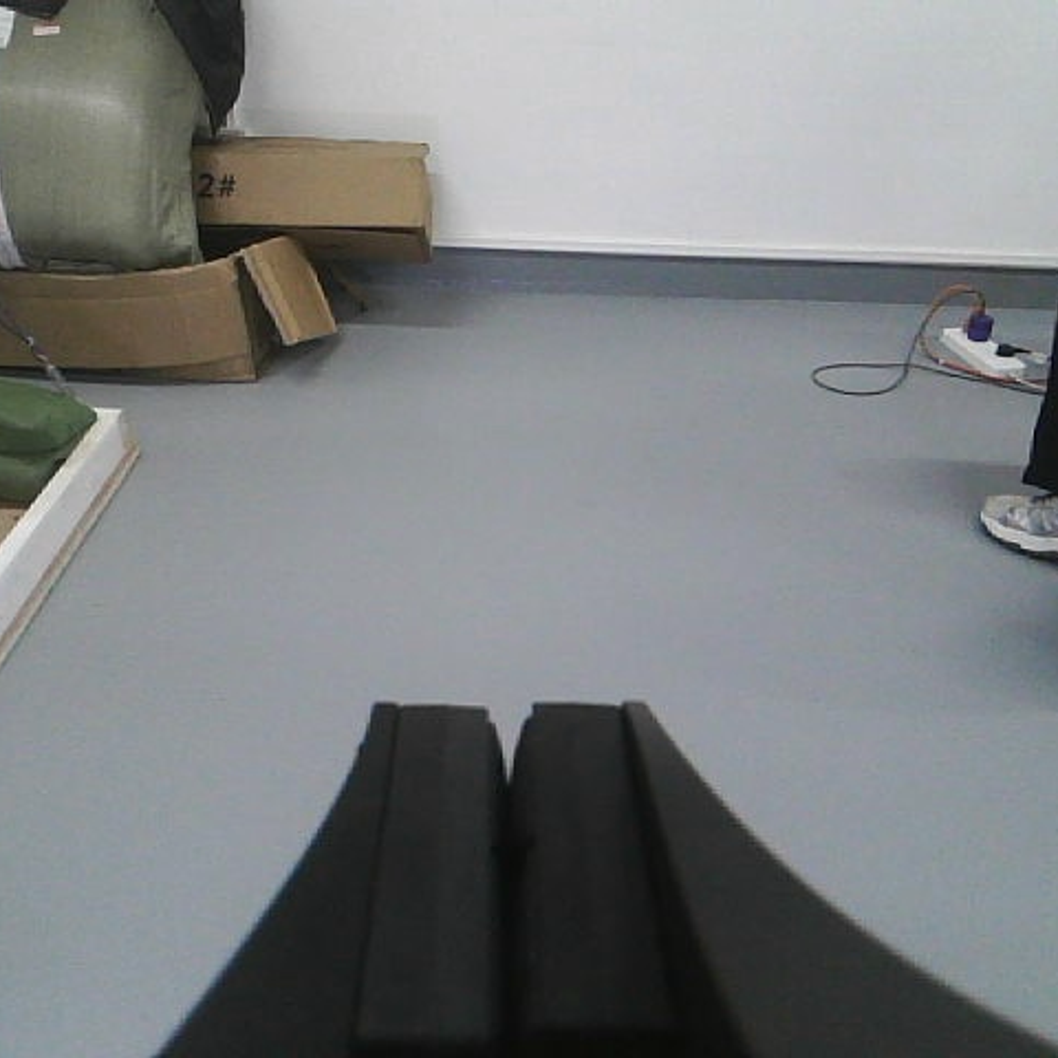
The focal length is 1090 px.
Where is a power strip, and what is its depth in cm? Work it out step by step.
Location: (981, 358)
Endpoints: (941, 339), (1023, 371)
Size in the image = sqrt((1023 - 941)^2 + (371 - 339)^2) = 88 px
True size ≈ 18.8 cm
Depth = focal length * true size / size in the image = 1090 * 18.8 / 88 = 232.9 cm
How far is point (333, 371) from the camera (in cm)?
233.0
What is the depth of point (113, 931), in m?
1.144
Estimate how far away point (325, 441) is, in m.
2.056
